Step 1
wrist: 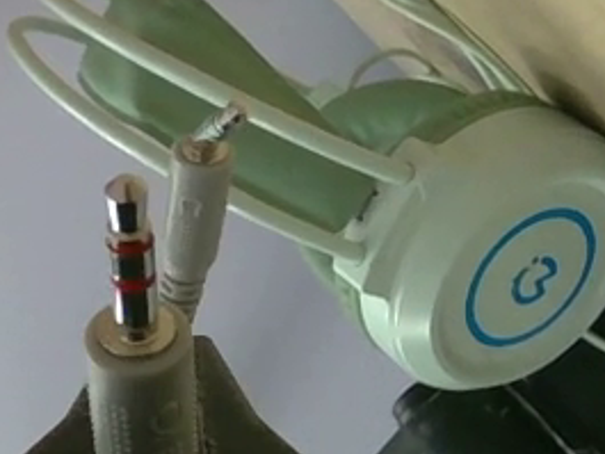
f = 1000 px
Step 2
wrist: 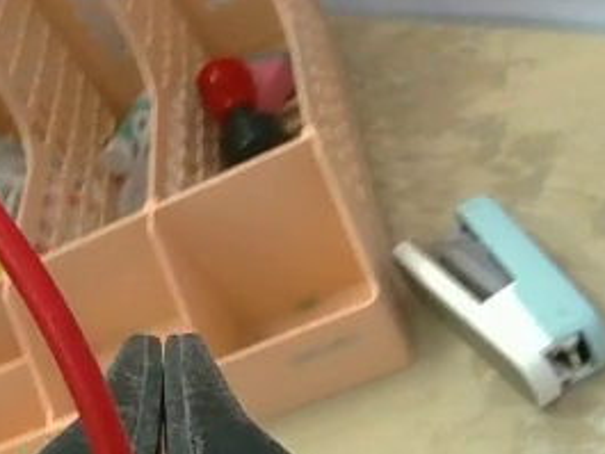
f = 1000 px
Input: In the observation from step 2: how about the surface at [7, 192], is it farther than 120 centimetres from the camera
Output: No
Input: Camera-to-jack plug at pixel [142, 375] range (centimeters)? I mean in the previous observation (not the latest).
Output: It's 8.5 centimetres away.
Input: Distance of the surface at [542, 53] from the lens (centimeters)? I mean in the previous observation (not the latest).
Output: Approximately 30.8 centimetres.
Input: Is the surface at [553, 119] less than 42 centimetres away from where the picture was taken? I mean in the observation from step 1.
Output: Yes
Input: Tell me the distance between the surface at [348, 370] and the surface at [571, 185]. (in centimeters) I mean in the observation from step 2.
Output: 13.8 centimetres
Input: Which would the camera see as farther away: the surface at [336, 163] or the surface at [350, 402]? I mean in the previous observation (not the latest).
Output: The surface at [350, 402], by depth.
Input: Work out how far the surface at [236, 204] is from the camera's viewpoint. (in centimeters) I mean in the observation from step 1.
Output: 28.7 centimetres from the camera.
